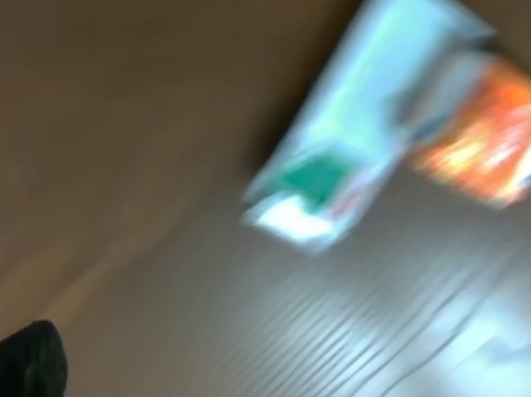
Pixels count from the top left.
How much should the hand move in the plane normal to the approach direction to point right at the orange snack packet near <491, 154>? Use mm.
Aligning the claw with the orange snack packet near <491, 154> in the gripper's own frame takes 87 millimetres to the right and 23 millimetres down.
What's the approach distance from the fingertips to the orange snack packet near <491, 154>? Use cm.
The orange snack packet near <491, 154> is 15.2 centimetres ahead.
